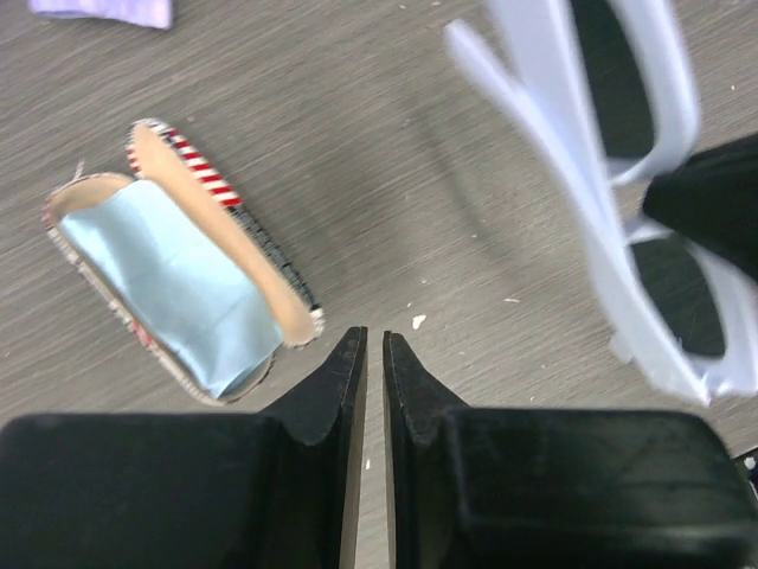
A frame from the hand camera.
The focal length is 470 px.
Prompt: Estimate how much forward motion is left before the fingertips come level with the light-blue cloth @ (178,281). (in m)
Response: 0.100 m

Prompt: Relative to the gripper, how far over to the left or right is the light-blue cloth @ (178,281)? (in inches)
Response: Left: 4.8 in

